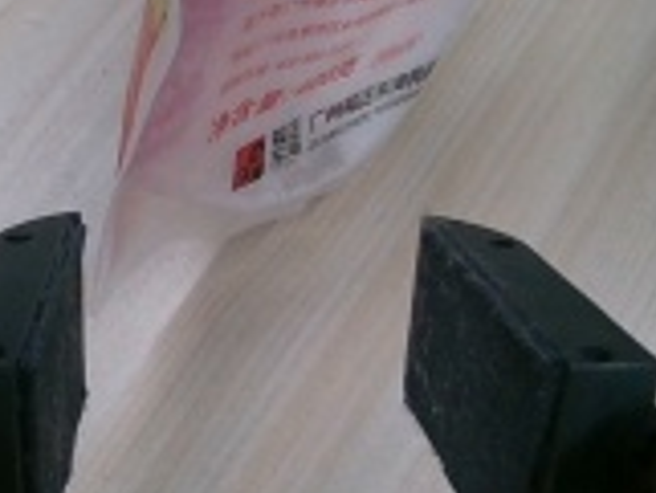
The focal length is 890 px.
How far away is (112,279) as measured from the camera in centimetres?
19.2

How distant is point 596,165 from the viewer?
229 millimetres

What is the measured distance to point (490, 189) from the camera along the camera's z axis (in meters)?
0.220

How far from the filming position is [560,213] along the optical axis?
22.0cm

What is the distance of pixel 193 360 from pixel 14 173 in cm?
6.2

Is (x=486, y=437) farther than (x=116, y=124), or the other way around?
(x=116, y=124)

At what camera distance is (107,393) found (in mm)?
179

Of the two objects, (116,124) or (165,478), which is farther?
(116,124)

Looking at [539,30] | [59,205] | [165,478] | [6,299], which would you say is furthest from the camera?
[539,30]

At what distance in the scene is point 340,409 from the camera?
0.615 ft

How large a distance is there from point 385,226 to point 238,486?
0.070 m

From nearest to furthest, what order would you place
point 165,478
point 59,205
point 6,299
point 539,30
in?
point 6,299, point 165,478, point 59,205, point 539,30

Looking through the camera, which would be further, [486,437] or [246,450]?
[246,450]

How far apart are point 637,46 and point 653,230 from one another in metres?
0.056

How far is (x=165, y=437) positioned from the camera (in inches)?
6.99

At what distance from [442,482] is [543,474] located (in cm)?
10.2

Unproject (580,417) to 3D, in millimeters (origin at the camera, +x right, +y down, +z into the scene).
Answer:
(23, 16, 84)

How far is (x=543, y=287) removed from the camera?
0.323 feet

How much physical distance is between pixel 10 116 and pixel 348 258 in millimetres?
88

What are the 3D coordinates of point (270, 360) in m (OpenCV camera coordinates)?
(-0.013, 0.025, 0.190)

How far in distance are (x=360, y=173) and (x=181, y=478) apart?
8.4 centimetres

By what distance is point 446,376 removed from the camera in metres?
0.111

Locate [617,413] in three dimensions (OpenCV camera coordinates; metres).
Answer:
(0.026, 0.015, 0.085)
